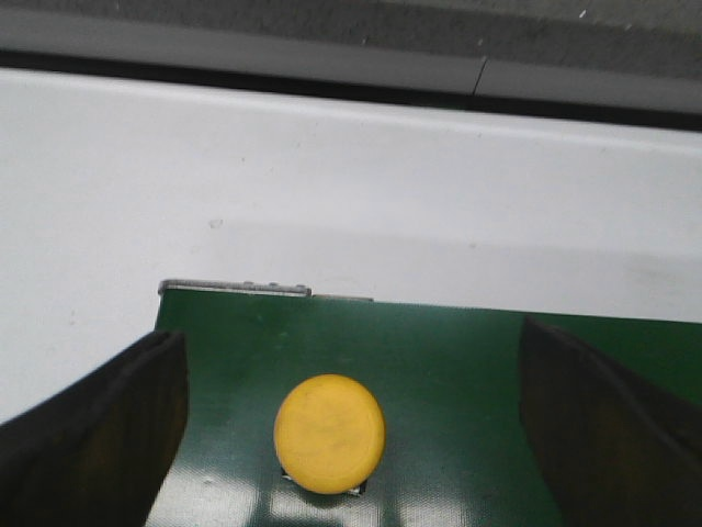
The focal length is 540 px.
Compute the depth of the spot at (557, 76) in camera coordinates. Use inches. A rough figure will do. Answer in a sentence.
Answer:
The camera is separated from the spot at (557, 76) by 16 in.
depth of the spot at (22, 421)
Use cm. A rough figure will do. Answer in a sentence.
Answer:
Seen from the camera, the spot at (22, 421) lies at a depth of 7 cm.
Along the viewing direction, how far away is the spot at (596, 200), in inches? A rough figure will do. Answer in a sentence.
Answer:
From where the picture was taken, the spot at (596, 200) is about 16 in away.
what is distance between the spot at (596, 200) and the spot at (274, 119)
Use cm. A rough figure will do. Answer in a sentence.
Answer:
The estimated distance from the spot at (274, 119) to the spot at (596, 200) is 25 cm.
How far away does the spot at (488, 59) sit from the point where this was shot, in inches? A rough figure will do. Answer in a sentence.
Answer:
Measured from the camera, the spot at (488, 59) is 15 in away.
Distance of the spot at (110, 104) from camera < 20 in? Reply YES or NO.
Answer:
YES
